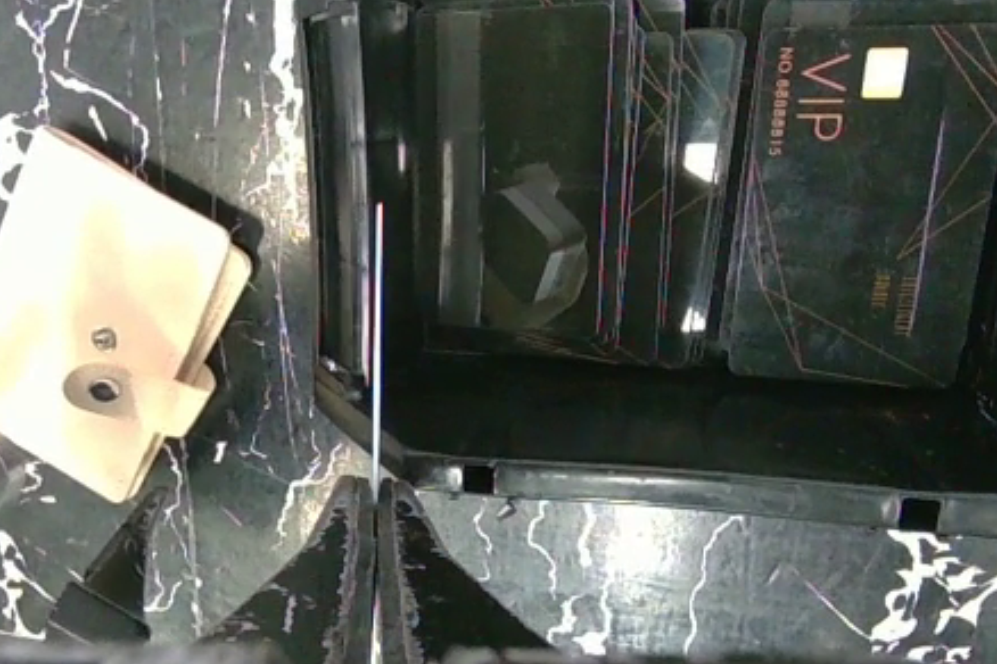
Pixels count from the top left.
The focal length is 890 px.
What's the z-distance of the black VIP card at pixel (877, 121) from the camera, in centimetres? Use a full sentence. The distance between the lens and the black VIP card at pixel (877, 121) is 20.7 centimetres.
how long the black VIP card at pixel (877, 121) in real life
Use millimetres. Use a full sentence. At full length, the black VIP card at pixel (877, 121) measures close to 84 millimetres.
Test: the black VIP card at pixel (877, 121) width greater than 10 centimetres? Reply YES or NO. NO
